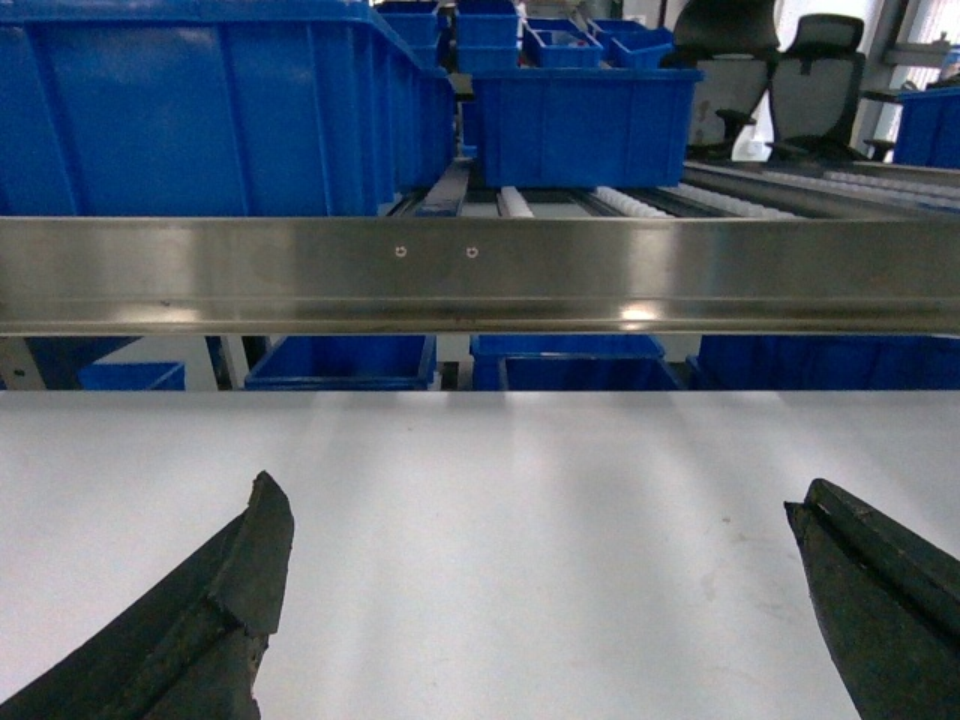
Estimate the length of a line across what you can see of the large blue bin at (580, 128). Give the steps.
True size: about 32.0 cm
Edge pixels: (482, 128), (687, 128)
Size in the image = 687 - 482 = 205 px
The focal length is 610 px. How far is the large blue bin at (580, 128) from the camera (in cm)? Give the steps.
Depth = focal length * true size / size in the image = 610 * 32.0 / 205 = 95.2 cm
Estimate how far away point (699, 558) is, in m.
0.417
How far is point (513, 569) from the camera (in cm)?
40.6
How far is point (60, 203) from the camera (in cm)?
47.9
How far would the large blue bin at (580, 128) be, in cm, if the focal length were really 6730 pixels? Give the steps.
Depth = focal length * true size / size in the image = 6730 * 32.0 / 205 = 1050.5 cm
